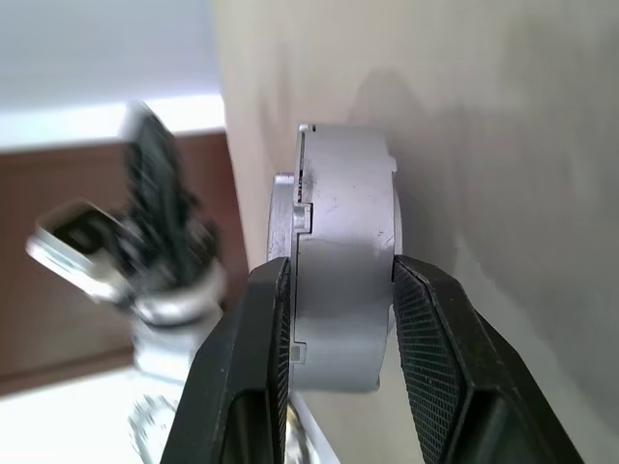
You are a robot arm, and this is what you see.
distance to point (291, 76) minus distance to point (294, 306): 14.9 cm
point (457, 428)-to-motor housing @ (343, 252) depth gap: 3.2 cm
lens-to-point (336, 155) distance: 10.6 cm
distance from camera to point (338, 301): 9.7 cm
point (370, 236) range from camera: 9.5 cm
point (277, 215) camera range: 10.7 cm
line length point (338, 301) to the motor housing @ (343, 252): 1.3 cm
